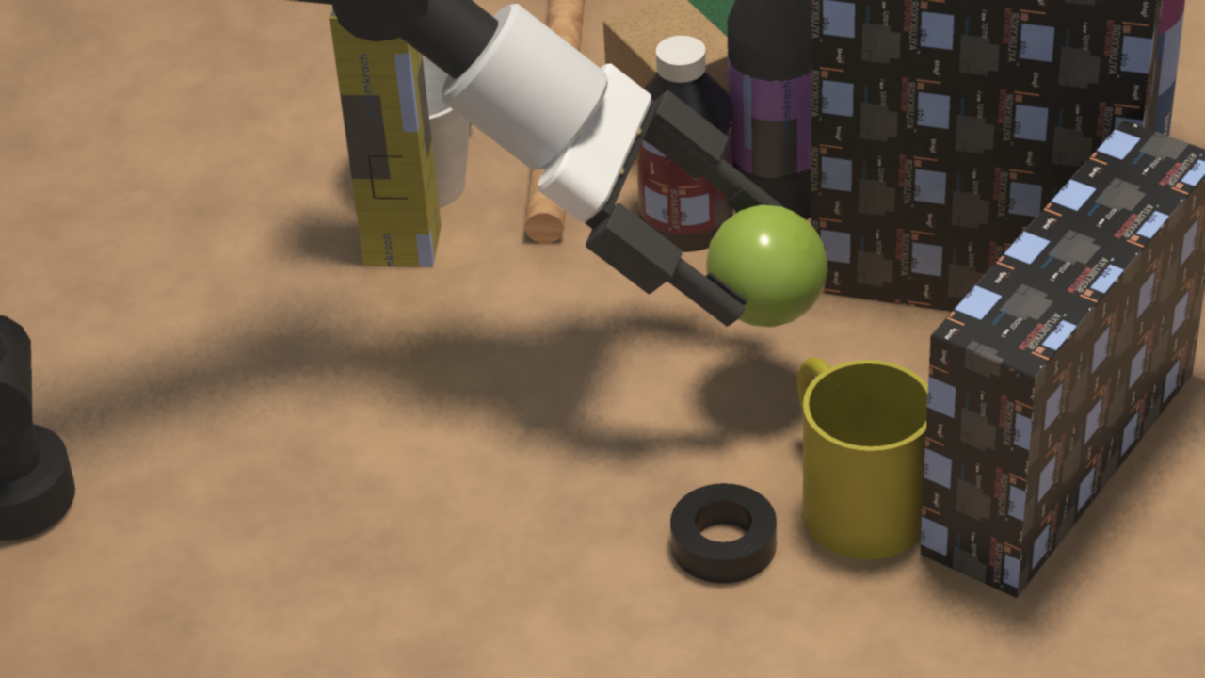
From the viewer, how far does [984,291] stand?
4.649 ft

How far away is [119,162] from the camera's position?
71.01 inches

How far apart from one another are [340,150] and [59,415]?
0.955 ft

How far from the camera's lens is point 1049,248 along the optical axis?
1440 millimetres

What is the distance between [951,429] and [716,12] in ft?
1.648

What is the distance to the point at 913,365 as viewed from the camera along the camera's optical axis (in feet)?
5.315

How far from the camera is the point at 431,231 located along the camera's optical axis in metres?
1.698

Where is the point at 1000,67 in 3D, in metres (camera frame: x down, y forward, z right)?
(-0.153, 1.523, 0.224)

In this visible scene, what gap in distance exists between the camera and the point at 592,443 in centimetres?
158.3

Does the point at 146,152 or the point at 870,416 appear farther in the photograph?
the point at 146,152

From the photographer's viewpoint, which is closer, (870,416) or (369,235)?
(870,416)

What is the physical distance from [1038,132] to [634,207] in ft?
0.997

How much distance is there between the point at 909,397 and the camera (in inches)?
59.10

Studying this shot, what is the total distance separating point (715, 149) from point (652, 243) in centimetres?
9.3

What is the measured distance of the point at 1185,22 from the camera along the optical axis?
6.120 ft

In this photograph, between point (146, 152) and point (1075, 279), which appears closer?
point (1075, 279)

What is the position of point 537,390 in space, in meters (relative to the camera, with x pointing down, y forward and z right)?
(0.031, 1.619, -0.039)

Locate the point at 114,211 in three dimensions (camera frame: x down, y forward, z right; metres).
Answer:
(-0.083, 1.765, -0.319)

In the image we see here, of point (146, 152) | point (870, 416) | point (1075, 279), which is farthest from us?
point (146, 152)

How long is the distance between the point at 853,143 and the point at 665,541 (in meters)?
0.263

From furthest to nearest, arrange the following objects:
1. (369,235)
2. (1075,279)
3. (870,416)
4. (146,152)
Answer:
(146,152) > (369,235) > (870,416) > (1075,279)

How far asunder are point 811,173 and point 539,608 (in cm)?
31.8

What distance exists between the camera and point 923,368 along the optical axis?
161.8cm
